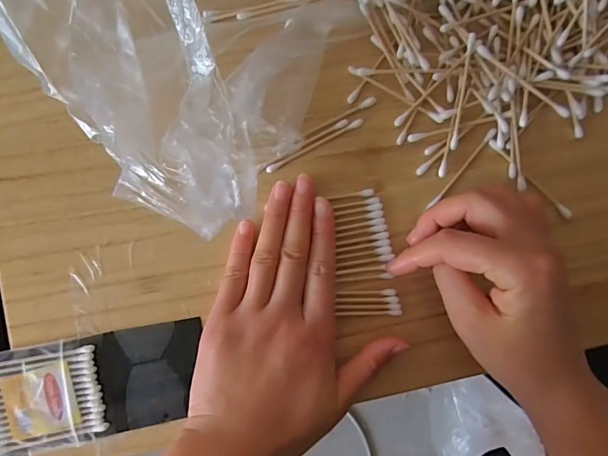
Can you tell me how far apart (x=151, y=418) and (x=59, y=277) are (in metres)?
0.107

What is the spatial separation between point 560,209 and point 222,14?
0.845ft

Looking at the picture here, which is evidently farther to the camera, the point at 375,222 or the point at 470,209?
the point at 375,222

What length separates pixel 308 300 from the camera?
0.248 metres

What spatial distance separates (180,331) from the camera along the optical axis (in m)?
0.264

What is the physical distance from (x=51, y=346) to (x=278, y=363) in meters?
0.146

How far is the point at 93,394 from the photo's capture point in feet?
0.846

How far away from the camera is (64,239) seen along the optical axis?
0.268 metres

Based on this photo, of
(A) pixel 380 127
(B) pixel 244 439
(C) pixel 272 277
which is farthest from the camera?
(A) pixel 380 127

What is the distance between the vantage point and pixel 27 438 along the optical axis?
0.841 feet

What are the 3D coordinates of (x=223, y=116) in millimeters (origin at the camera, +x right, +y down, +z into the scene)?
(-42, -59, 219)

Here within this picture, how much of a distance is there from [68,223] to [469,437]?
0.587m

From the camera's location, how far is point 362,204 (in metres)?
0.270

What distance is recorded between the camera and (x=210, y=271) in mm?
267

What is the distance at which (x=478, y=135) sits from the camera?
27.5 centimetres

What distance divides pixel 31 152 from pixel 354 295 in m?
0.232

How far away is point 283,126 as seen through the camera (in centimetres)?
26.1

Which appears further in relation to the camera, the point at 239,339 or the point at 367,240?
the point at 367,240

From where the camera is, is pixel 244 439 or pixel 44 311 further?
pixel 44 311

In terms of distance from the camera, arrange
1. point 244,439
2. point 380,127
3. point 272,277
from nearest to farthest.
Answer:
point 244,439 → point 272,277 → point 380,127

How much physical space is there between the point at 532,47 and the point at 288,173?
0.597 feet

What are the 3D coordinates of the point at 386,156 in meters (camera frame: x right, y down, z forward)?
(0.055, -0.048, 0.276)

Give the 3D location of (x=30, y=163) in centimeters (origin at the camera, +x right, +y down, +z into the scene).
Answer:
(-18.0, -4.3, 27.2)
